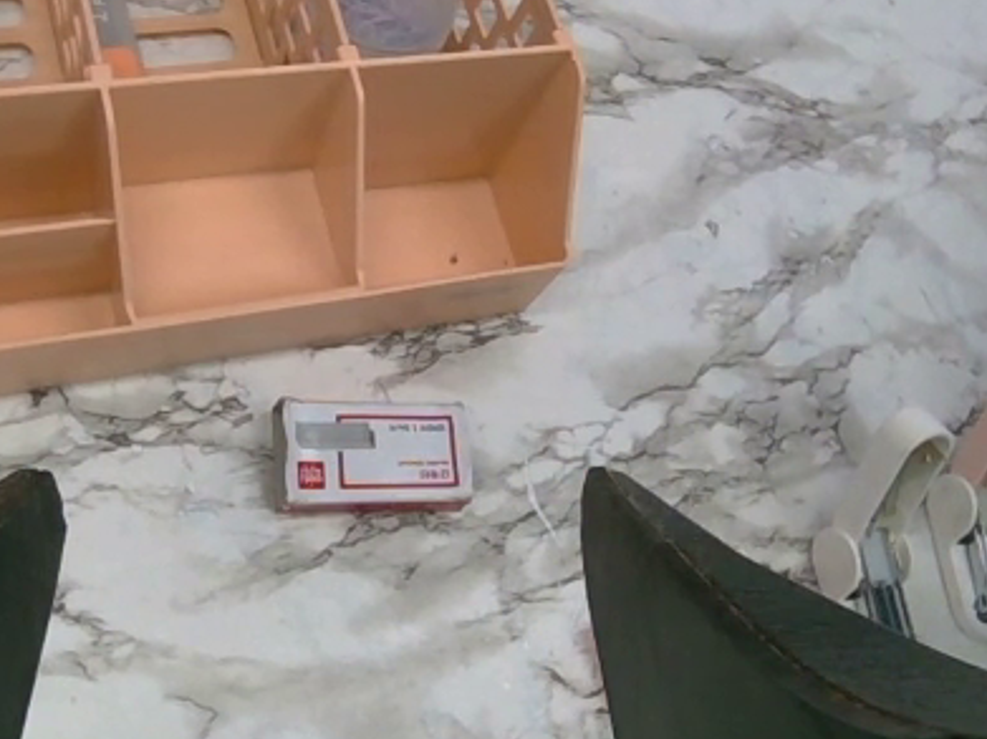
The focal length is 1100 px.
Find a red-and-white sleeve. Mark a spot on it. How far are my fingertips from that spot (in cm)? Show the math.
Where the fingertips would meet: pixel (317, 495), depth ~ 14.9 cm
Red-and-white sleeve: pixel (374, 455), depth ~ 38.4 cm
Forward = object depth - fingertip depth = 38.4 - 14.9 = 23.5 cm
Right of the fingertips ~ 0.8 cm
Down from the fingertips ~ 1.6 cm
Total distance = sqrt(forward**2 + right**2 + down**2) = sqrt(23.5**2 + 0.8**2 + 1.6**2) = 23.6 cm
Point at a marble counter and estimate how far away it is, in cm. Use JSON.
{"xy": [806, 66], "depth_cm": 53.1}
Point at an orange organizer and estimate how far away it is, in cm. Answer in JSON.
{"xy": [49, 281], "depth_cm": 36.7}
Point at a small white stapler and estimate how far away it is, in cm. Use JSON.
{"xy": [877, 495], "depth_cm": 39.8}
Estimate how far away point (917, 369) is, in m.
0.480
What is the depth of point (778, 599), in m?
0.097
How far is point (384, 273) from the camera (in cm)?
42.9
